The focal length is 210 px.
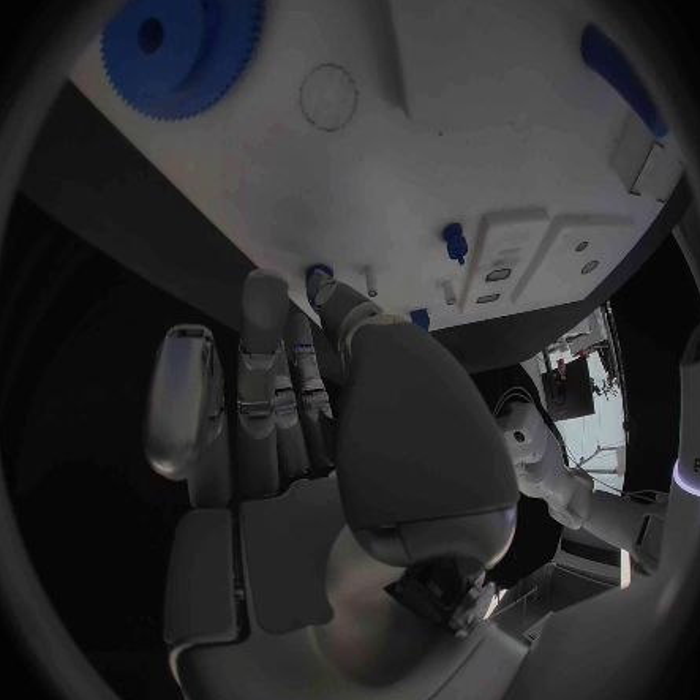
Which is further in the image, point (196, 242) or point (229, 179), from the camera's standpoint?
point (196, 242)

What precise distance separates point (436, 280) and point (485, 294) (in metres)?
0.06

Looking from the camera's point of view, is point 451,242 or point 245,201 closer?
point 245,201

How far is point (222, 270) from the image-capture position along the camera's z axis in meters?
0.15

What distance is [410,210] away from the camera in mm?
115

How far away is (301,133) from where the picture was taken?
2.86 inches

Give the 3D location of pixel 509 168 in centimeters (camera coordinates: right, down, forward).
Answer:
(8.9, -8.1, 8.1)

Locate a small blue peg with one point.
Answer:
(316, 274)

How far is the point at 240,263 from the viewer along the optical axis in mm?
142

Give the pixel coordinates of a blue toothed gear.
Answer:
[180,38]

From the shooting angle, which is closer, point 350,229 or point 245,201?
point 245,201

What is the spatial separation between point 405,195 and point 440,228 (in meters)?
0.04

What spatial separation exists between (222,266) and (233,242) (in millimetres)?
28

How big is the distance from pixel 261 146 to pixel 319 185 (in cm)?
3.4

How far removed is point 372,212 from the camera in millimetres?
115

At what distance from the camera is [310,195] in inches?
4.01

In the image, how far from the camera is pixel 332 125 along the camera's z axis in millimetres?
71

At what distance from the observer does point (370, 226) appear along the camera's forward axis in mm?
125

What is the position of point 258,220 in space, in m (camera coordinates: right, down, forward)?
(-0.055, -0.062, 0.111)
